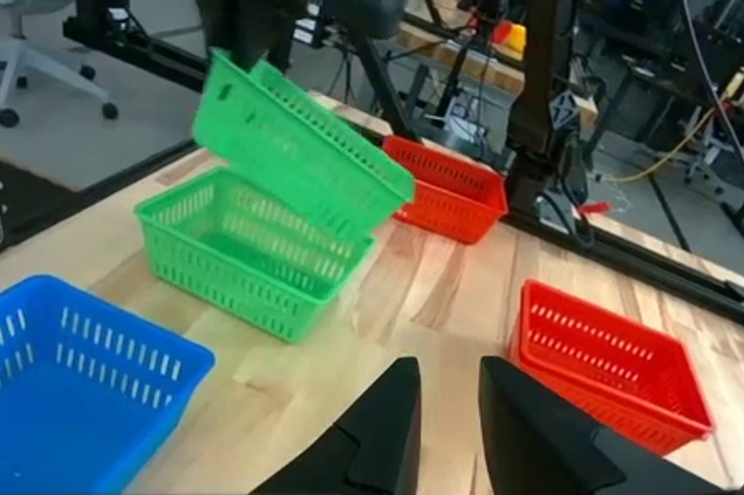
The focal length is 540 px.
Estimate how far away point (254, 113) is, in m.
0.341
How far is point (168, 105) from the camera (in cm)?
247.2
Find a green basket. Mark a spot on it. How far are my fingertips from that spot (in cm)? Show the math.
Where the fingertips would meet: pixel (462, 392), depth ~ 10.9 cm
Green basket: pixel (299, 141), depth ~ 35.1 cm
Forward = object depth - fingertip depth = 35.1 - 10.9 = 24.2 cm
Right of the fingertips ~ -8.2 cm
Down from the fingertips ~ -12.1 cm
Straight-line distance = sqrt(forward**2 + right**2 + down**2) = sqrt(24.2**2 + (-8.2)**2 + (-12.1)**2) = 28.3 cm
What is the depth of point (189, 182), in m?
0.417
